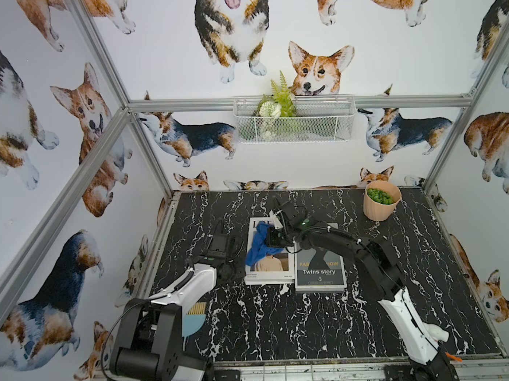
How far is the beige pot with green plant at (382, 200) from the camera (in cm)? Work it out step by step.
Endpoints: (382, 180), (382, 221)
Physical size ≈ 17.0 cm
Apparent size = 221 - 180 = 41 px
Focal length ≈ 270 px
Depth = focal length * physical size / apparent size = 270 * 17.0 / 41 = 112.0 cm
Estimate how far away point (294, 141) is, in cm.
93.2
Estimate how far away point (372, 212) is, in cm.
108.1
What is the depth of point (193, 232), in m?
1.101
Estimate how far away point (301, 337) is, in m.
0.839
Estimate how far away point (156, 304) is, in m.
0.477
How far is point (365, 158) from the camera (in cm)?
114.9
